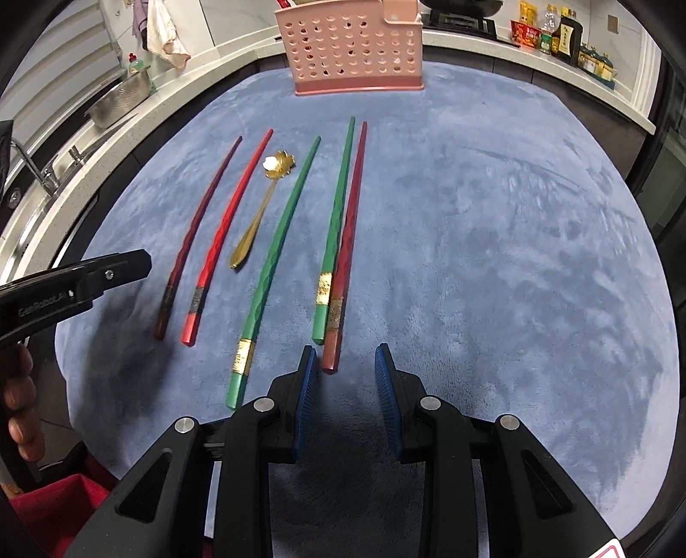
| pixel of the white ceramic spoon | no white ceramic spoon in view |
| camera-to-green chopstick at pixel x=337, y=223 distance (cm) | 17.1 |
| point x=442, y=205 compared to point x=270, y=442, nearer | point x=270, y=442 |
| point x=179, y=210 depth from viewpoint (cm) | 21.6 |
